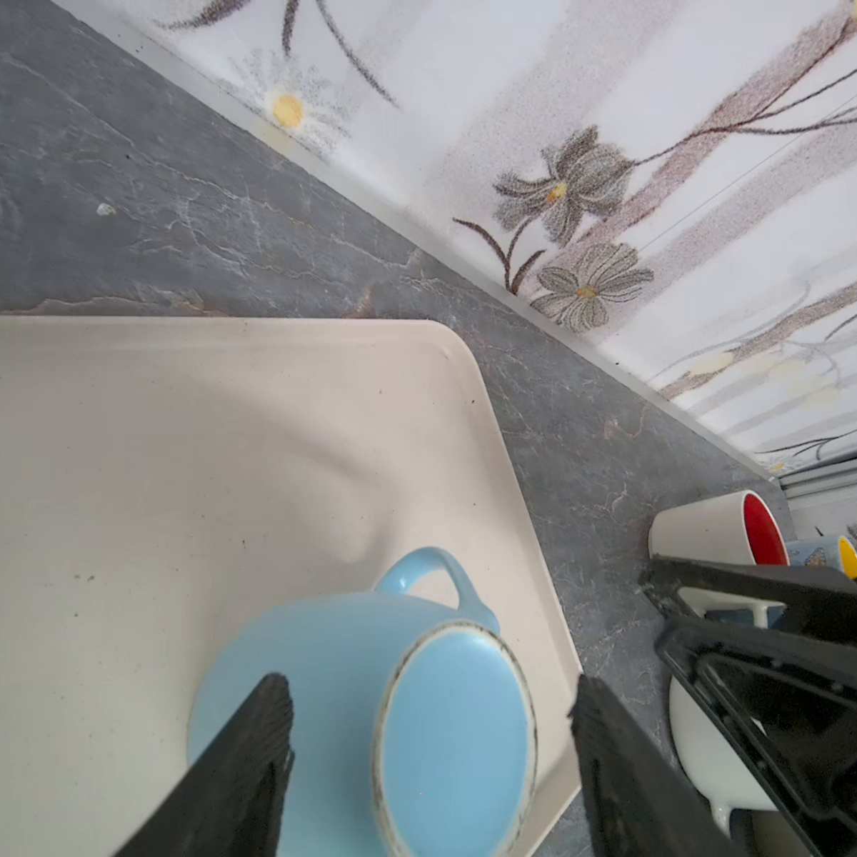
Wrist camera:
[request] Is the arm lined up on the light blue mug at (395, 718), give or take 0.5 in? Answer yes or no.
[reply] no
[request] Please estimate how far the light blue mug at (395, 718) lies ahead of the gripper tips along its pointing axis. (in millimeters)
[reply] approx. 11 mm
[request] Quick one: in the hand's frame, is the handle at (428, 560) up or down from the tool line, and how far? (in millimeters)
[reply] down 57 mm
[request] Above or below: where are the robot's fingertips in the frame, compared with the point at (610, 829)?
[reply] above
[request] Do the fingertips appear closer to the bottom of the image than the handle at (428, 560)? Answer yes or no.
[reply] yes
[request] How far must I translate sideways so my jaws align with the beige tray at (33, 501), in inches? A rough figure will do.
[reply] left 5 in
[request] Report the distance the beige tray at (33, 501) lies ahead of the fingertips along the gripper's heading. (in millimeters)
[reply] approx. 76 mm
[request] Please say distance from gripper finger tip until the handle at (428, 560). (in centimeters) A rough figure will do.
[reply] approx. 12 cm
